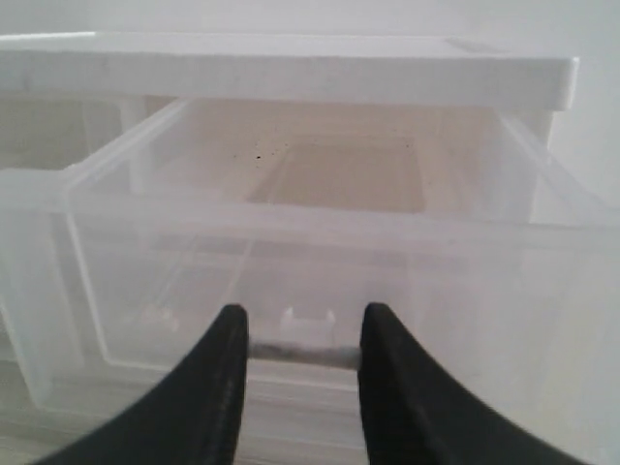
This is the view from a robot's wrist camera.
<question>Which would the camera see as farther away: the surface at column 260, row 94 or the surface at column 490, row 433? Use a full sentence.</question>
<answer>Comparing how far the surface at column 260, row 94 and the surface at column 490, row 433 are from the camera, the farther is the surface at column 260, row 94.</answer>
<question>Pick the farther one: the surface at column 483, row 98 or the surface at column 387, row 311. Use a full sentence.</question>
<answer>Looking at the surface at column 483, row 98 and the surface at column 387, row 311, the one further back is the surface at column 483, row 98.</answer>
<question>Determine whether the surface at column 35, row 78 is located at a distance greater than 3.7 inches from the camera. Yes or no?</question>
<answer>yes</answer>
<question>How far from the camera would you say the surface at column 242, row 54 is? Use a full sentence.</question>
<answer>Measured from the camera, the surface at column 242, row 54 is 7.6 inches away.</answer>
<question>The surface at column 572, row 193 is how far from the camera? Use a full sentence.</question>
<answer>Seen from the camera, the surface at column 572, row 193 lies at a depth of 16.9 inches.</answer>
